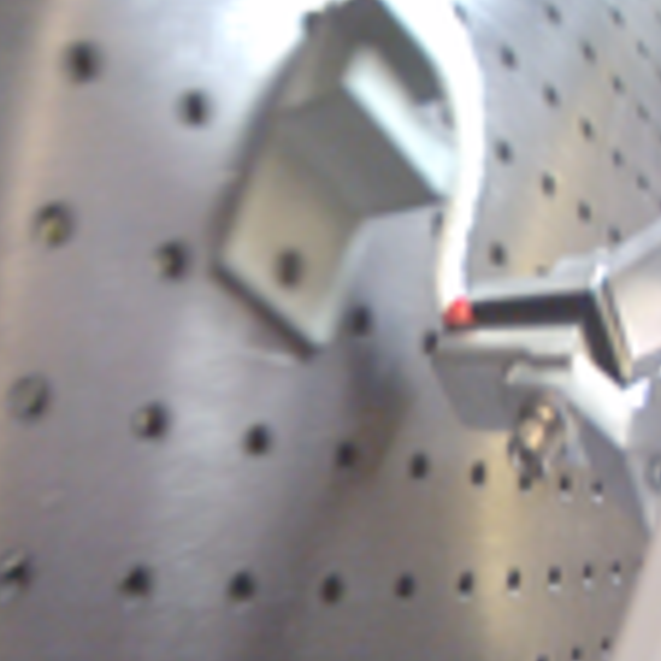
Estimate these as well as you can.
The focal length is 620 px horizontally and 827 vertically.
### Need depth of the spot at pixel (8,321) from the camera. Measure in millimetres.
Approximately 103 mm

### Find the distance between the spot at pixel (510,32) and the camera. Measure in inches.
Approximately 7.5 in

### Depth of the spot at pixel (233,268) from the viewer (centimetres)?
Approximately 12.7 cm

